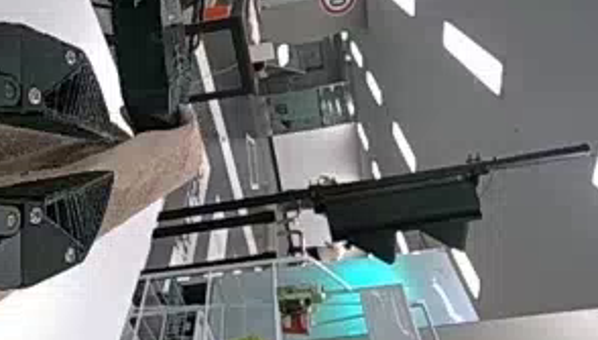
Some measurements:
What's the depth to pixel (182, 257)? -> 343 centimeters.
Less than 500 centimeters between the lens and pixel (413, 149)? -> No.
What's the camera depth reading for pixel (485, 47)? -> 388 centimeters.
which is nearer, pixel (23, 306) or pixel (395, 192) -> Pixel (23, 306).
For the log: distance between pixel (332, 110) and pixel (29, 296)? -> 860 centimeters.
For my depth test, please say which of pixel (332, 110) and pixel (29, 296) is the farther object. -> Pixel (332, 110).
